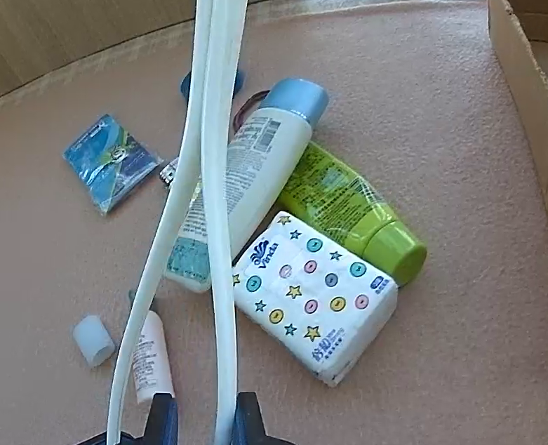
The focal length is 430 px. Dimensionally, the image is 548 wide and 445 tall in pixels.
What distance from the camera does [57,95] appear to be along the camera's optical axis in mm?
443

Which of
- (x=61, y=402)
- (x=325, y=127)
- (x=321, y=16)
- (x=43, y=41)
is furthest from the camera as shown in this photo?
(x=43, y=41)

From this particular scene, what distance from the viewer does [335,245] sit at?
20.5 cm

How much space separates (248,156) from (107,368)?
0.15 meters

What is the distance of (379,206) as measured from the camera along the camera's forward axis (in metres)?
0.22

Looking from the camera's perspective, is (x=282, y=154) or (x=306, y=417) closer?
(x=306, y=417)

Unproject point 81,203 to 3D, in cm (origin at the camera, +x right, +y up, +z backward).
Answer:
(-15.1, 1.8, -32.1)

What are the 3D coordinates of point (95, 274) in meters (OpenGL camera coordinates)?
(-0.121, -0.034, -0.278)

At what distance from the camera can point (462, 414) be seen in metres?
0.17

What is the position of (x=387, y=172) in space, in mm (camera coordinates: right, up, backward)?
(67, 31, -250)

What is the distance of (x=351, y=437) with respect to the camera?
0.588 feet

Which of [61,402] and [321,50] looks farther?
[321,50]

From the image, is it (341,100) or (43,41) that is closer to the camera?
(341,100)

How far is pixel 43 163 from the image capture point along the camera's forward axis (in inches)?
14.78

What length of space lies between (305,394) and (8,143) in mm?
433

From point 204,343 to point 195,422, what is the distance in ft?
0.14

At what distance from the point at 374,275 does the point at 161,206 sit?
0.526ft

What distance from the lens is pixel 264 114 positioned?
0.816 ft

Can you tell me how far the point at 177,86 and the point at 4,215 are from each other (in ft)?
0.67

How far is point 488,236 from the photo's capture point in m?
0.21

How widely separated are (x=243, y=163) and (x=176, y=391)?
129 millimetres

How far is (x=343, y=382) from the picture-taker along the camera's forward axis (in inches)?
7.66

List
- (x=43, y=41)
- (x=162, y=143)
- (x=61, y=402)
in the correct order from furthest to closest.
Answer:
1. (x=43, y=41)
2. (x=162, y=143)
3. (x=61, y=402)
